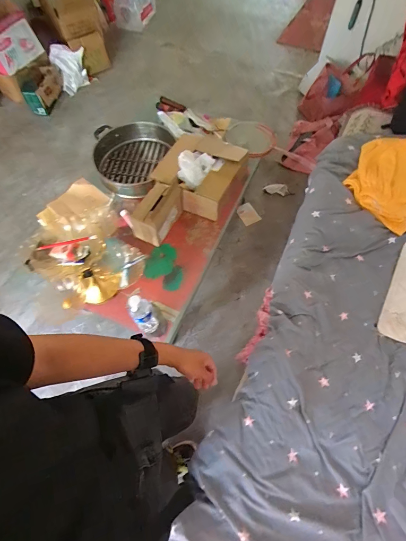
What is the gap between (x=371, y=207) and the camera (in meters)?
1.108

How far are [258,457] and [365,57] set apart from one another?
7.140ft

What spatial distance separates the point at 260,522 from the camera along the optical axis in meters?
0.728

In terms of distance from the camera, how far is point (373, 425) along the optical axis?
813 mm

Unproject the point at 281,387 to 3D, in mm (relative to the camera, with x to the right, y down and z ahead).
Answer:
(218, 328, 821)

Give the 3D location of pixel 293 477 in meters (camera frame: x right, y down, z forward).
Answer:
(0.240, 0.549, 0.777)

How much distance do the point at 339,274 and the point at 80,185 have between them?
1075 mm

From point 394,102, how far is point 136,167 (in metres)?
1.212

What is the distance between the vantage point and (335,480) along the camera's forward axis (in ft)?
2.557

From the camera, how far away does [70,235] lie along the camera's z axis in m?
0.899

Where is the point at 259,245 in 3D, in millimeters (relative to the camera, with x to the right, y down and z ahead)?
(298, -131, 1579)

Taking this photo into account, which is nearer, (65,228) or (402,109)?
(65,228)

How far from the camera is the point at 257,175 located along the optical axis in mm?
1872

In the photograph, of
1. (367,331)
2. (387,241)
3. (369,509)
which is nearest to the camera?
(369,509)

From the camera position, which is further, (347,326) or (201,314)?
(201,314)

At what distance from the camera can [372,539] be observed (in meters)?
0.718

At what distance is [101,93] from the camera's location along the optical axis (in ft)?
6.717

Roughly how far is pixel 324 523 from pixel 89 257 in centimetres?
93.6

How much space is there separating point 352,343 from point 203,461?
56.4cm

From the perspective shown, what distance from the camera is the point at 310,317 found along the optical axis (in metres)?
0.924

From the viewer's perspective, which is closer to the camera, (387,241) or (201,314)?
(387,241)

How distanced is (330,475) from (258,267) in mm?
933

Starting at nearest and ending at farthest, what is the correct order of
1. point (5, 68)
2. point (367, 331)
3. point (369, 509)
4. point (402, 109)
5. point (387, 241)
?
1. point (369, 509)
2. point (367, 331)
3. point (387, 241)
4. point (402, 109)
5. point (5, 68)
